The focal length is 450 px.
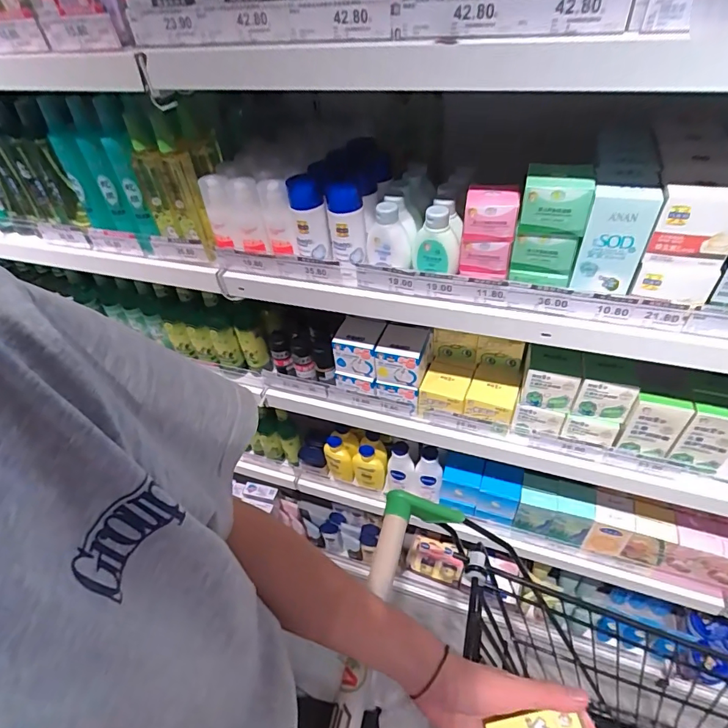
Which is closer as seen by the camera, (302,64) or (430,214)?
(302,64)

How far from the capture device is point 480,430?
2.379 ft

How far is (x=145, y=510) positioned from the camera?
22.6 cm

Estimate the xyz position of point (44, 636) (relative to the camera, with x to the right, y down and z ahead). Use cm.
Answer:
(-12.3, 10.5, 17.3)

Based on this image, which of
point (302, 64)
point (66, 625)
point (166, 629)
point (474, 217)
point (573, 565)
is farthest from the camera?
point (573, 565)

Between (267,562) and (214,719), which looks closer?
(214,719)

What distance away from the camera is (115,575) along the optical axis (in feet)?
0.72

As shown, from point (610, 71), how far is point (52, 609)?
0.54m

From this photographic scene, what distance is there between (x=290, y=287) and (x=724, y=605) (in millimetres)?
927

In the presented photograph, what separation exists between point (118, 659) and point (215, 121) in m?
0.80

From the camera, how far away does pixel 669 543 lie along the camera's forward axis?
0.76 m

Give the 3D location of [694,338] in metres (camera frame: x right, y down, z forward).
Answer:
(0.360, -0.028, 0.490)

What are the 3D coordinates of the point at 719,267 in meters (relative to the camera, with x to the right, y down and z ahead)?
(0.351, -0.095, 0.444)

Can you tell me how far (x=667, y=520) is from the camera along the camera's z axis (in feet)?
2.56

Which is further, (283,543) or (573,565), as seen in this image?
(573,565)

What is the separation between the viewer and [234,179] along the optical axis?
617 mm

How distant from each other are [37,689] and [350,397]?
2.058 feet

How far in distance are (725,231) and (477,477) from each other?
57.9cm

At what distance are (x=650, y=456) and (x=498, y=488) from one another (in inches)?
10.98

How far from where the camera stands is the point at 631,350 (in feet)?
1.68

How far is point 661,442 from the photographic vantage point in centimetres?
62.2

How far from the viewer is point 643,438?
0.63 m

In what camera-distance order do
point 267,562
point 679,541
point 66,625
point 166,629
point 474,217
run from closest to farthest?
1. point 66,625
2. point 166,629
3. point 267,562
4. point 474,217
5. point 679,541
